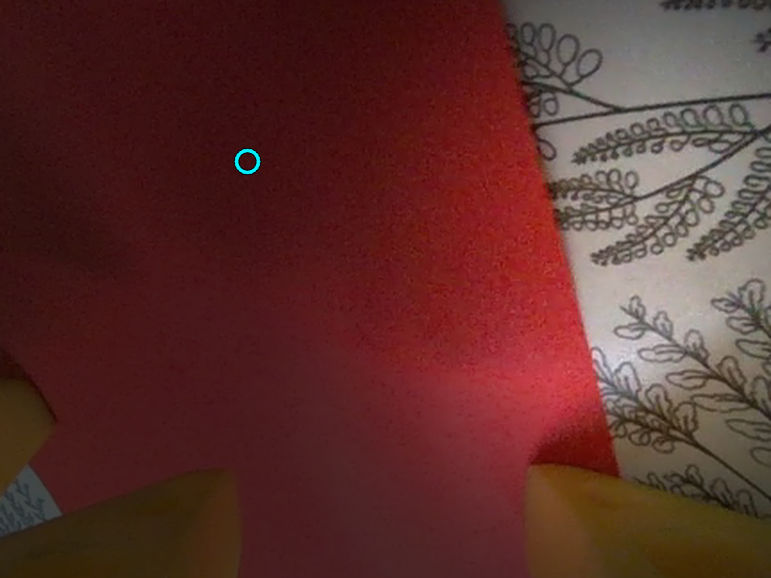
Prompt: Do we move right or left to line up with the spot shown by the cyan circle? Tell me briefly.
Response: Left!

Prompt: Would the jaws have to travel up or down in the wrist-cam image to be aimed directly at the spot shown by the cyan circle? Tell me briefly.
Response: It's up.

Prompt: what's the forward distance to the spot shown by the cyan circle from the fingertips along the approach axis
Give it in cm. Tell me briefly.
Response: Estimated 2.2cm.

